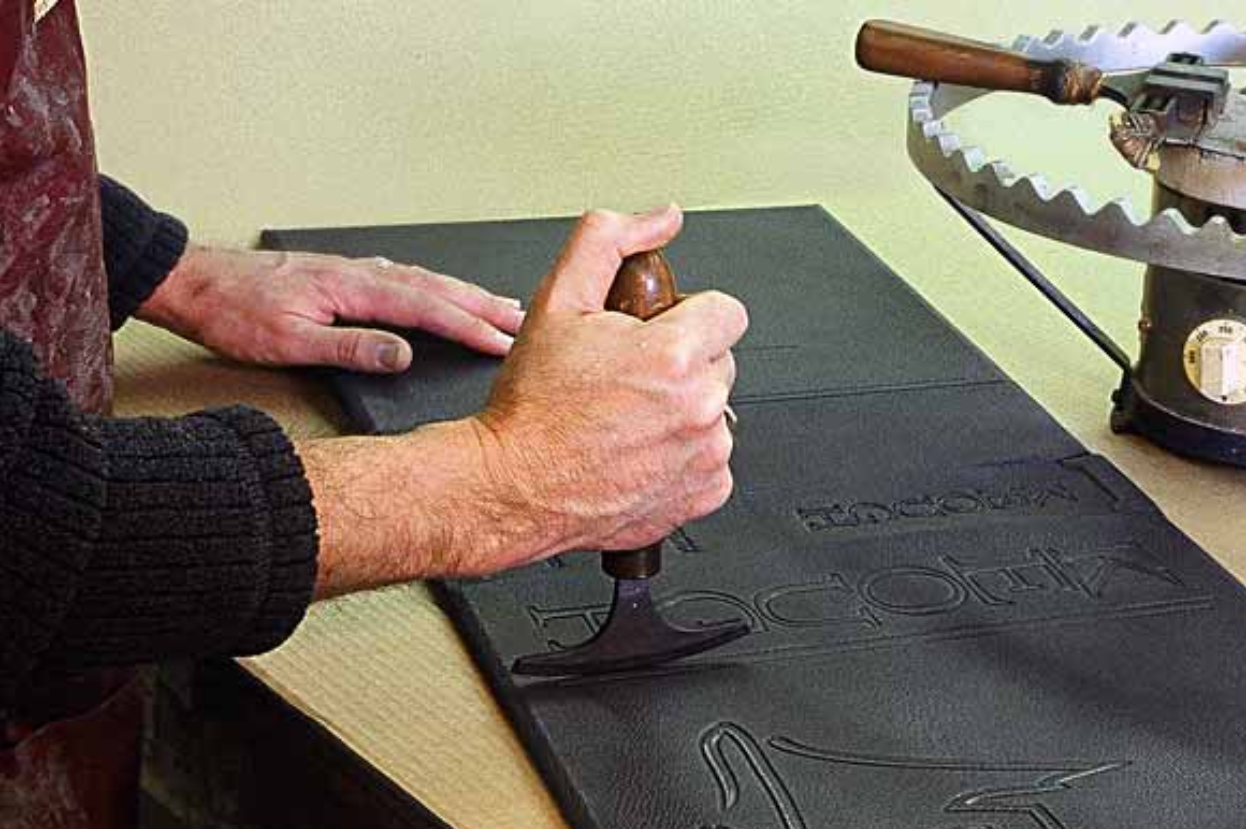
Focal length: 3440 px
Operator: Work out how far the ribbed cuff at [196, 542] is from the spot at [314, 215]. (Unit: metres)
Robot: 0.794
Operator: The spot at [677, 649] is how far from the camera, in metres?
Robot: 1.474
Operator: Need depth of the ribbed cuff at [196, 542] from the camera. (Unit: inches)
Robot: 52.9
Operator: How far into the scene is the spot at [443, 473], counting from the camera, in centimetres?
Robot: 141.6
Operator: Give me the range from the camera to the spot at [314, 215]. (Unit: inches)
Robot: 83.0
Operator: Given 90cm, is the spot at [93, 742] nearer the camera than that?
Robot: no
